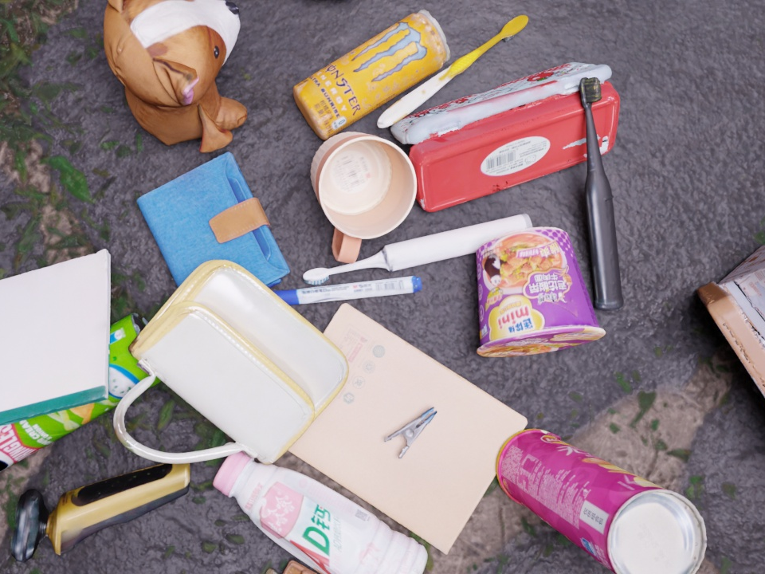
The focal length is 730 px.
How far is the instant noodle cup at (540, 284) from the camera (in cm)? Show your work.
Edges: (479, 330), (605, 331)
True size ≈ 11.3 cm
Apparent size = √((605 - 479)² + (331 - 330)²) = 126 px
Depth = focal length × true size / apparent size = 730 × 11.3 / 126 = 65.5 cm
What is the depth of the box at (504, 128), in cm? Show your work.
Edges: (413, 167), (620, 98)
True size ≈ 20.6 cm
Apparent size = √((620 - 413)² + (167 - 98)²) = 218 px
Depth = focal length × true size / apparent size = 730 × 20.6 / 218 = 69.0 cm
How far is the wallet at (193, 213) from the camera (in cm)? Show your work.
Edges: (209, 160), (272, 286)
True size ≈ 13.3 cm
Apparent size = √((272 - 209)² + (286 - 160)²) = 141 px
Depth = focal length × true size / apparent size = 730 × 13.3 / 141 = 68.9 cm
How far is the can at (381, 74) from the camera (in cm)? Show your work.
Edges: (304, 117), (443, 29)
True size ≈ 15.6 cm
Apparent size = √((443 - 304)² + (117 - 29)²) = 165 px
Depth = focal length × true size / apparent size = 730 × 15.6 / 165 = 69.0 cm
